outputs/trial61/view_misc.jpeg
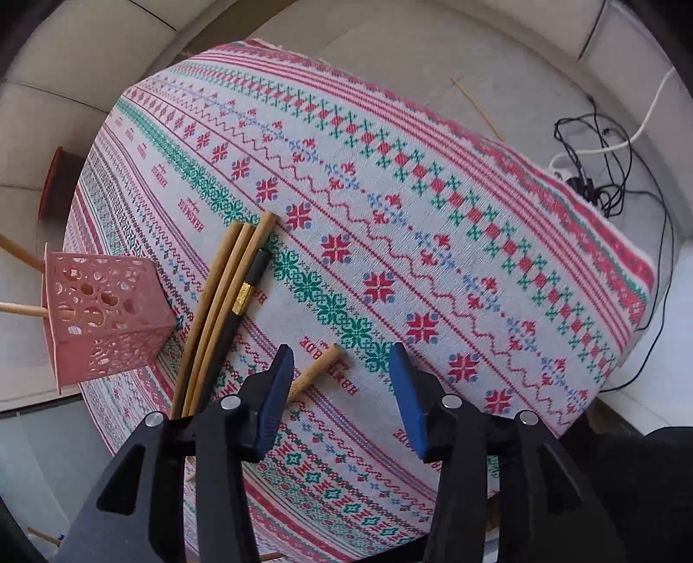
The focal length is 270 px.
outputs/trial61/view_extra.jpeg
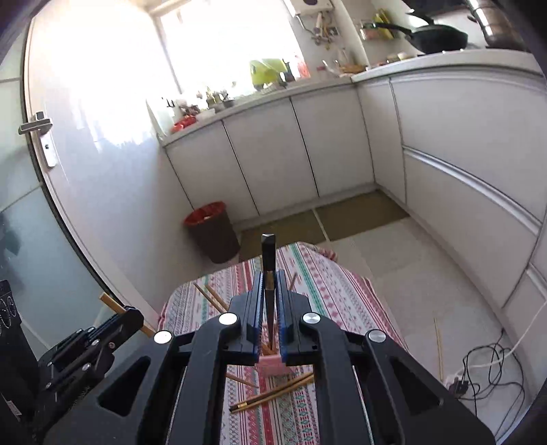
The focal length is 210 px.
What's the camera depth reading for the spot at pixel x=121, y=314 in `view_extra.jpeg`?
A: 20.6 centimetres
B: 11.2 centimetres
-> B
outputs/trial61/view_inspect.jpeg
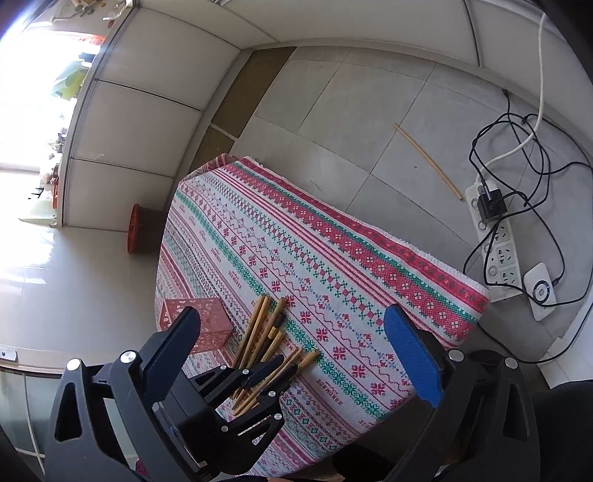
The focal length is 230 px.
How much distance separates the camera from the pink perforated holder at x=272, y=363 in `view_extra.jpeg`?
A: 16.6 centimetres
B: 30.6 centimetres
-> B
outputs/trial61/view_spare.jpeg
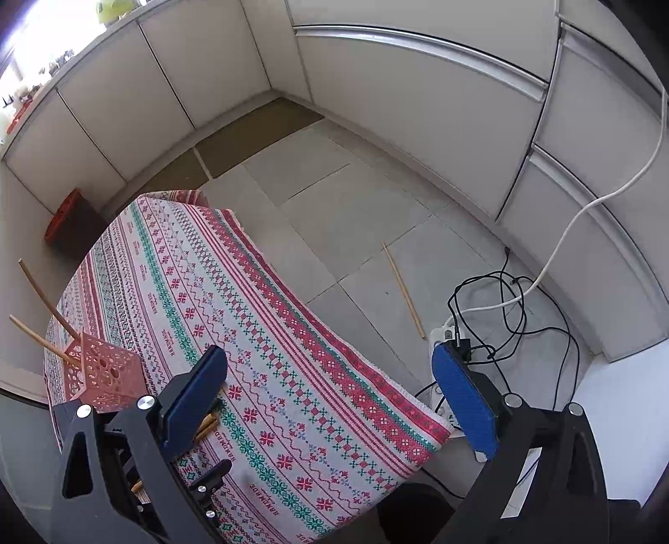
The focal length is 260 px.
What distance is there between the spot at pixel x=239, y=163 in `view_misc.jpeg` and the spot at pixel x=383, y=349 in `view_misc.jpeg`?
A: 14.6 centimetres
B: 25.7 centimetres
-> A
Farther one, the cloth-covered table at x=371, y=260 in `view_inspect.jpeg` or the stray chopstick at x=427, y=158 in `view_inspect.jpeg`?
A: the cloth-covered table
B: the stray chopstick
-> B
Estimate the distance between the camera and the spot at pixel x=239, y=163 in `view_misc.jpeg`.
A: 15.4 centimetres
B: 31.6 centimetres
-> A
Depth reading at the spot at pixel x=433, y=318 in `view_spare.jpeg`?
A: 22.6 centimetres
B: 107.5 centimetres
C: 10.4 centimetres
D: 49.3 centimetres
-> D
